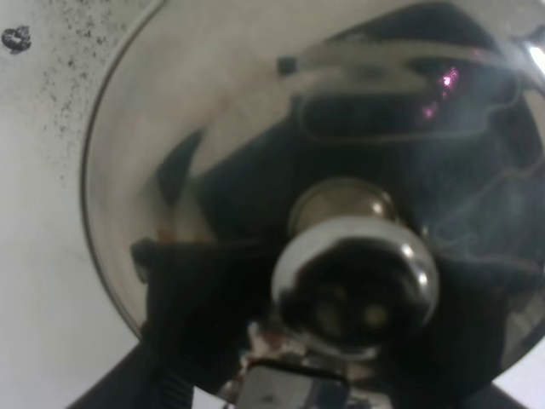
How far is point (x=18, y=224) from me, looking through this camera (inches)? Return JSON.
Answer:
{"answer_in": 6.7}
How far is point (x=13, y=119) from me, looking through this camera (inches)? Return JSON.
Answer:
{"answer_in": 6.3}
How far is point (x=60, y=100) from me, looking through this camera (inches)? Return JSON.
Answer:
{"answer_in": 6.2}
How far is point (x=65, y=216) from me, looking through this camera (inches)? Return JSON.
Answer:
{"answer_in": 6.7}
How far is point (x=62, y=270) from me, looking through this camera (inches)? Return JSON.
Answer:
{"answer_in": 6.9}
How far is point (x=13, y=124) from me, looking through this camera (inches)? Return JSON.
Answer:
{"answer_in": 6.3}
